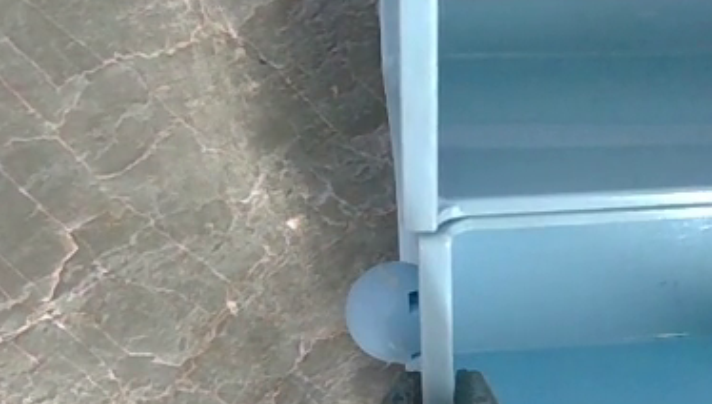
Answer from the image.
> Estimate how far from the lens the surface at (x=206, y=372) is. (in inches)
The surface at (x=206, y=372) sits about 8.1 inches away.
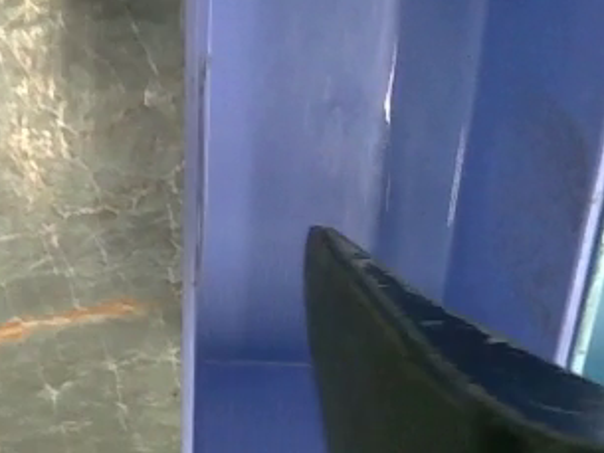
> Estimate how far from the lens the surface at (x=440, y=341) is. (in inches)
The surface at (x=440, y=341) sits about 4.0 inches away.
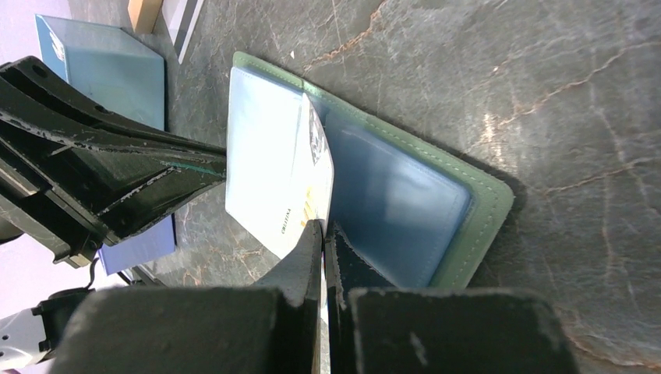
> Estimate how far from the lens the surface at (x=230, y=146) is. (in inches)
The surface at (x=230, y=146) sits about 7.8 inches away.
